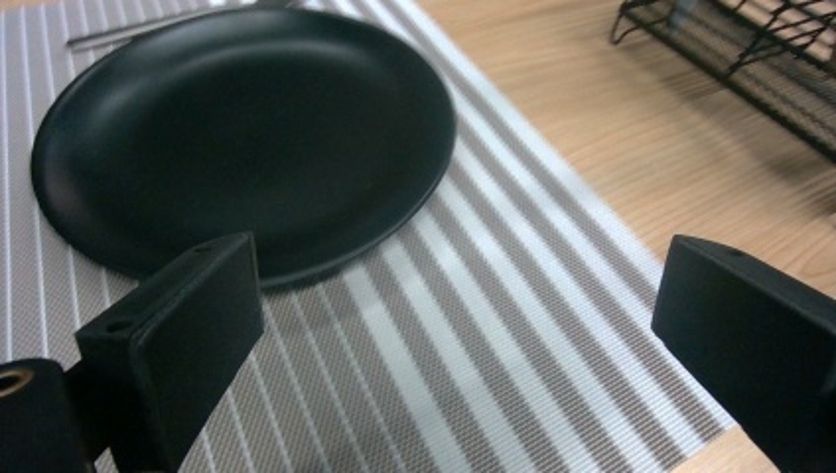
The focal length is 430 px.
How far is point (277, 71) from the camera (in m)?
0.28
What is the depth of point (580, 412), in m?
0.18
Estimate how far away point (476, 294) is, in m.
0.21
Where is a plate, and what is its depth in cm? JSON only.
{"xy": [245, 129], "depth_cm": 25.0}
